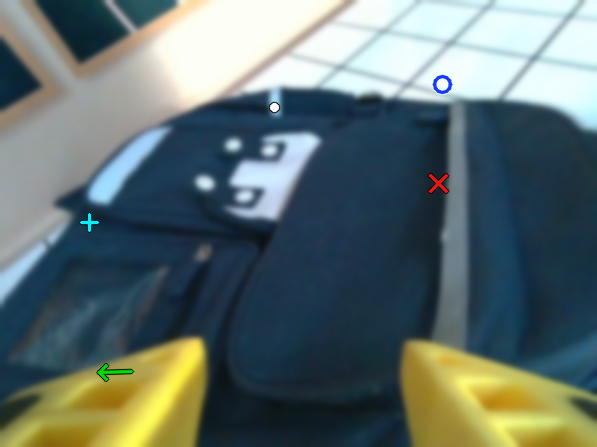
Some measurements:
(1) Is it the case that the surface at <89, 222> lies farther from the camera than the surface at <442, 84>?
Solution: nope
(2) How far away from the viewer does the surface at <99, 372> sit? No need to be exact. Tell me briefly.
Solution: 7 centimetres or so.
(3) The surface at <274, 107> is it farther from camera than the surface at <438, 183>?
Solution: yep
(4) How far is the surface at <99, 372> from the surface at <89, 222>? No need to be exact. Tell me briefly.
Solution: I get 26 centimetres.
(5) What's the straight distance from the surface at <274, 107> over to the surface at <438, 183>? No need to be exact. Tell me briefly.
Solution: About 20 centimetres, straight-line.
